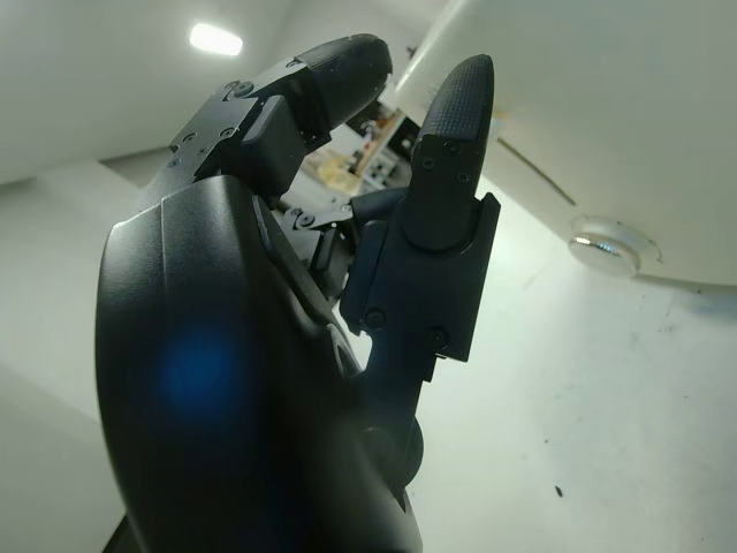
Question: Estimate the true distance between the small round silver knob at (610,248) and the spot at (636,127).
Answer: It's about 2.4 inches.

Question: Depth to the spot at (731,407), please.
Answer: 4.8 inches from the camera.

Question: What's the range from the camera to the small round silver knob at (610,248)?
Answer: Looks like 5.8 inches.

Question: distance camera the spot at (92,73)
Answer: 79.9 inches or so.

